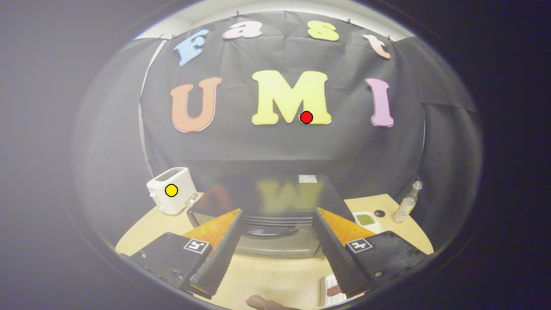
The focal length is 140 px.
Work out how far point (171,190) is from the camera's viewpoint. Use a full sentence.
Looking through the camera, point (171,190) is about 15.9 inches away.

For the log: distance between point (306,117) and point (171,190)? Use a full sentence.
The segment joining point (306,117) and point (171,190) has a length of 26.2 inches.

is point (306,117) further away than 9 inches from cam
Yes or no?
Yes.

